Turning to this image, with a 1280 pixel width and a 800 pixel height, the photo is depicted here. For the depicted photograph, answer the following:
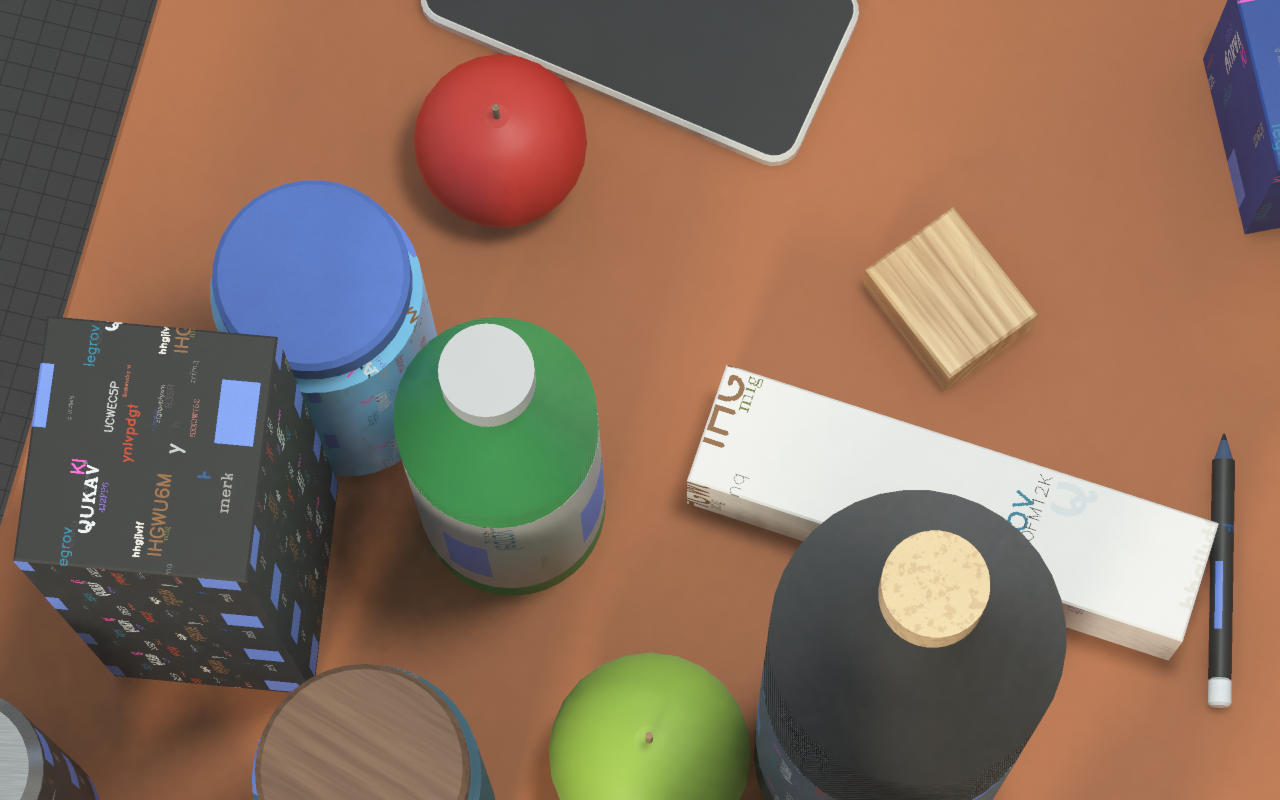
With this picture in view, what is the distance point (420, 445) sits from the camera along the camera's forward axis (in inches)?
47.02

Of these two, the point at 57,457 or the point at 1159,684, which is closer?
the point at 57,457

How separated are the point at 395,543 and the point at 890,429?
0.185 meters

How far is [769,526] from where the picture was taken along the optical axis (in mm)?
1333

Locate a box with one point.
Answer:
(860, 453)

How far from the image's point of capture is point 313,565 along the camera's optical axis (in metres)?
1.291

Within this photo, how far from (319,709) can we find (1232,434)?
369 mm

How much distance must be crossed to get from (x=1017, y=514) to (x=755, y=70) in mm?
200

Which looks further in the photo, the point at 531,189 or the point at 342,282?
the point at 531,189

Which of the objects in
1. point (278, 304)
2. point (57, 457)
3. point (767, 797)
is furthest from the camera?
point (767, 797)

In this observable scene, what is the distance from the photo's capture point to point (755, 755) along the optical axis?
1300 mm

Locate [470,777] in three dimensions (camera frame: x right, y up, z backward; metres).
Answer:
(-0.054, -0.121, -1.186)

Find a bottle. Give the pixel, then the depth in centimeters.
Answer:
[906, 654], 104.1 centimeters

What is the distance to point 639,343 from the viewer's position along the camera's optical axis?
1.357 metres

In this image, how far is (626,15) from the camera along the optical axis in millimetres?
1379

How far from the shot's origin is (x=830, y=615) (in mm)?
1064

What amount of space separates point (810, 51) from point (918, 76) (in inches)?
1.65

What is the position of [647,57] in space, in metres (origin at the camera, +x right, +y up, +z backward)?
(0.003, 0.127, -1.375)

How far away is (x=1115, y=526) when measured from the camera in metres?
1.299
